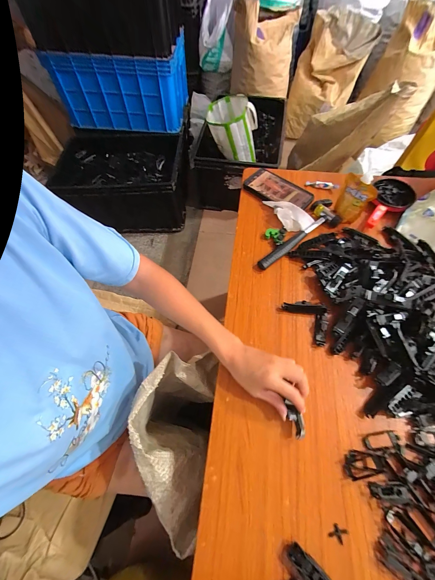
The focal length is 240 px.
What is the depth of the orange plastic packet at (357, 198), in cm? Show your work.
Endpoints: (369, 184), (340, 223)
Real span ~ 10.4 cm
Apparent span = sqrt((369 - 340)**2 + (223 - 184)**2) = 49 px
Distance = focal length * real span / apparent span = 240 * 10.4 / 49 = 50.9 cm
